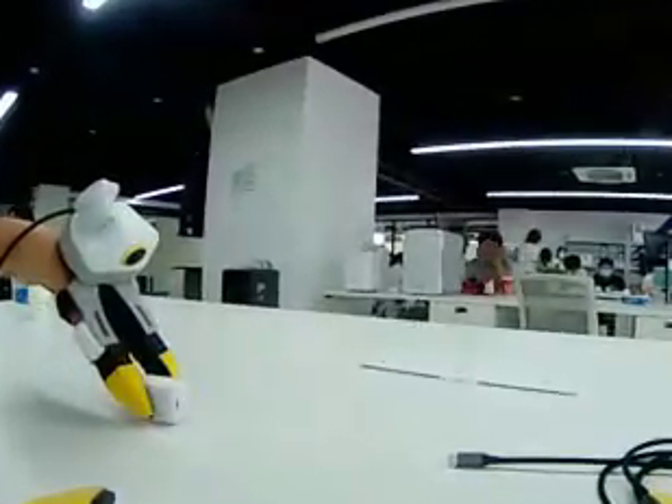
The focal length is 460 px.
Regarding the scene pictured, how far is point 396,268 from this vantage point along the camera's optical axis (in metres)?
3.121

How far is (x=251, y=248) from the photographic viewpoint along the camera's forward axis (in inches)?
138.03

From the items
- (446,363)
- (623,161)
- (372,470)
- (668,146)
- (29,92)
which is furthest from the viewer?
(623,161)

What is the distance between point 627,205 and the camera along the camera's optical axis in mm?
4817

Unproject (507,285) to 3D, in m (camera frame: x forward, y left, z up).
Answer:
(3.284, -1.290, -0.239)

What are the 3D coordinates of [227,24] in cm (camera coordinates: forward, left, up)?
(314.3, 84.8, 174.7)

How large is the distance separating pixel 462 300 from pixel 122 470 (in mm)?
2451

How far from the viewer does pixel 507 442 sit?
33.1cm

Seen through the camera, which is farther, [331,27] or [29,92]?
[29,92]

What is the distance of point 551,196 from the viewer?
5143 mm

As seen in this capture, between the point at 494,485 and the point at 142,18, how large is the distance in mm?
3663

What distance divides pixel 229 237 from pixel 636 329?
2957 mm

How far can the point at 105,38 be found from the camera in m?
3.110

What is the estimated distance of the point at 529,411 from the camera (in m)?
0.414

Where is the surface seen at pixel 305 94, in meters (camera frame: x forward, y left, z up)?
(3.399, 0.246, 1.219)

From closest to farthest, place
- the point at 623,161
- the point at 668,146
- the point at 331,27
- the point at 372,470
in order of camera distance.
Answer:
the point at 372,470
the point at 331,27
the point at 668,146
the point at 623,161

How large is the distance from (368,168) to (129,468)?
152.93 inches

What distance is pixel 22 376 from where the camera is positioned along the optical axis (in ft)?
1.525

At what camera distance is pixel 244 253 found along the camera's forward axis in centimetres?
354.1

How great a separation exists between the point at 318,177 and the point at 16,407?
3.218 meters

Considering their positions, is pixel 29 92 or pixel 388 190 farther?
pixel 388 190

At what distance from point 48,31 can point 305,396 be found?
12.585 ft

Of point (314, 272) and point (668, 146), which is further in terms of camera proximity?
point (668, 146)
